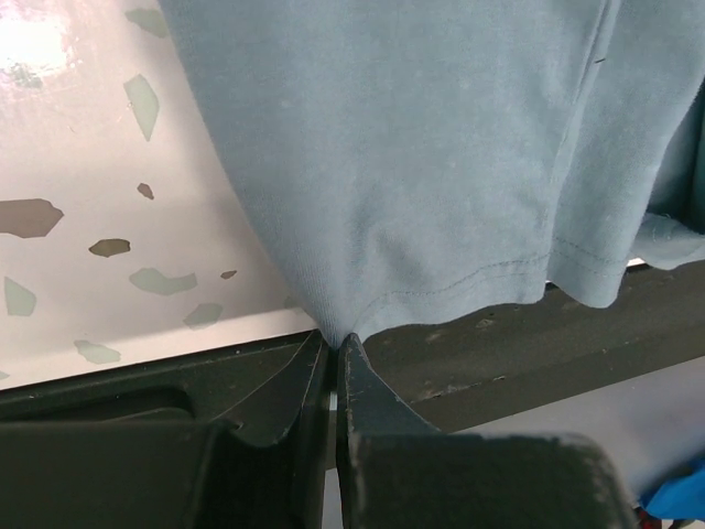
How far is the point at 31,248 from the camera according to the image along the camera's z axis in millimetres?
114

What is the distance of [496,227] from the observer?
0.167 meters

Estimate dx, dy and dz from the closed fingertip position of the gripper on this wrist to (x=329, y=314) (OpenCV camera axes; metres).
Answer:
(-0.002, -0.009, -0.003)

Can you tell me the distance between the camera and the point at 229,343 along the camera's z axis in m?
0.161

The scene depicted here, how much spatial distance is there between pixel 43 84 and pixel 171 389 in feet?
0.367

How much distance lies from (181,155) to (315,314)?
0.064 metres

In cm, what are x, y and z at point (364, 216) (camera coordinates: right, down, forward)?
(0.1, -1.7, 14.3)

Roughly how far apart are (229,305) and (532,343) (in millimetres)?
163

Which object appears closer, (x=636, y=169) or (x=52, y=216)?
(x=52, y=216)

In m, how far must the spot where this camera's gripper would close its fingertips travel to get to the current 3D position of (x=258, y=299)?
0.031

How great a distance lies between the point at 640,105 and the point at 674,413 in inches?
15.38

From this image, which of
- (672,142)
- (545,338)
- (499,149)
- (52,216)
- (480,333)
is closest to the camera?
(52,216)

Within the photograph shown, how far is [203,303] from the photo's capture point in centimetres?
14.5

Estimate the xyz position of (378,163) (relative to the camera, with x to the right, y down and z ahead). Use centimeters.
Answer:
(0.6, -3.3, 13.4)

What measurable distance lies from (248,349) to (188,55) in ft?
0.346

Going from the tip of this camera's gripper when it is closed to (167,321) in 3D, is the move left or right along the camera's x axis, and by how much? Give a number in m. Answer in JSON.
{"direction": "left", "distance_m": 0.057}

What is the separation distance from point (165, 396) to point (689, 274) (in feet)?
0.931

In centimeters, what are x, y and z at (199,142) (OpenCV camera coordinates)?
(-4.2, -3.3, 11.2)

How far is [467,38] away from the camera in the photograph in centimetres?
11.7

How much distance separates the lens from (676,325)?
0.924ft

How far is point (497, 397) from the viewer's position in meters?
0.252

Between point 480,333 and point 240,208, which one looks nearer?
point 240,208

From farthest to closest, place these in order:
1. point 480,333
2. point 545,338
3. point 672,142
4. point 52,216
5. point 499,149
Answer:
point 545,338, point 480,333, point 672,142, point 499,149, point 52,216

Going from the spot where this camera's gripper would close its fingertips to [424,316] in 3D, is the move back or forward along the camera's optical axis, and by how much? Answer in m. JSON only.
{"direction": "forward", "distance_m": 0.032}

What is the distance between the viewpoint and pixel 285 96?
4.33 inches

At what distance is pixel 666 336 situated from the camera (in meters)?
0.287
